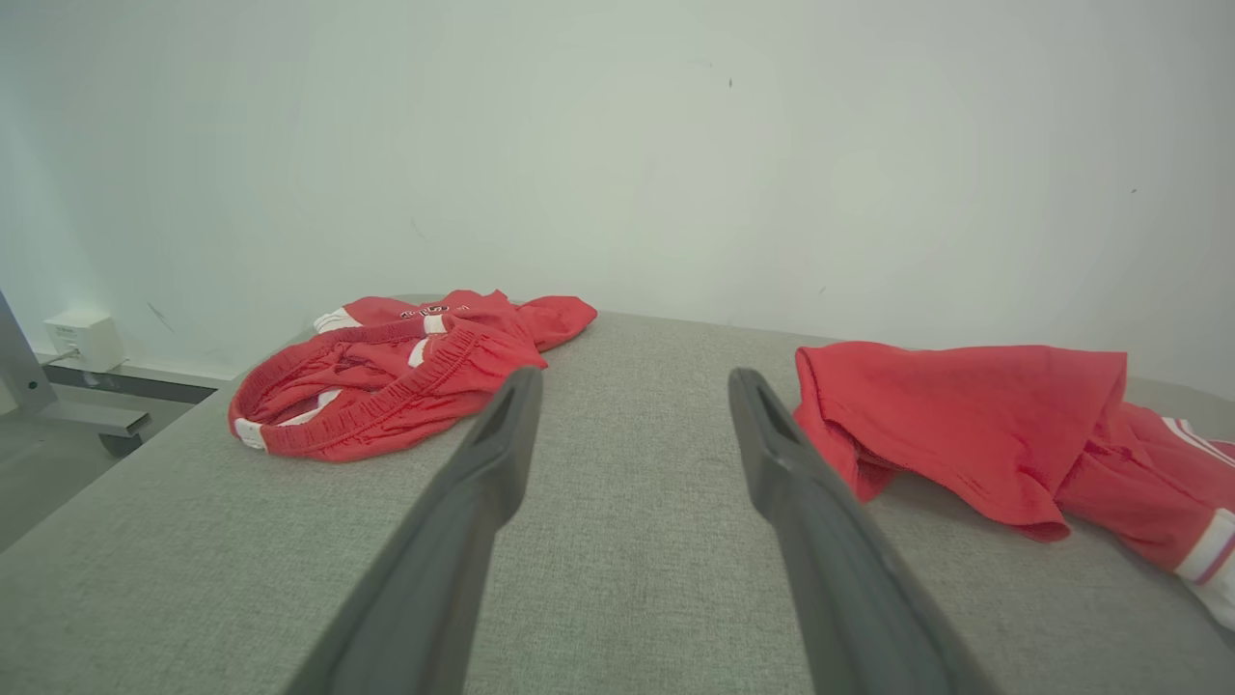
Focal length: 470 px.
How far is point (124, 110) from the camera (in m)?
0.621
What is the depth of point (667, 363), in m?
0.405
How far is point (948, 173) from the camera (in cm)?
60.3
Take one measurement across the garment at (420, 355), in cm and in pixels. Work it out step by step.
Real span ≈ 27.1 cm
Edges: (241, 439), (550, 296)
Span in pixels = √((550 - 241)² + (439 - 296)²) = 340 px
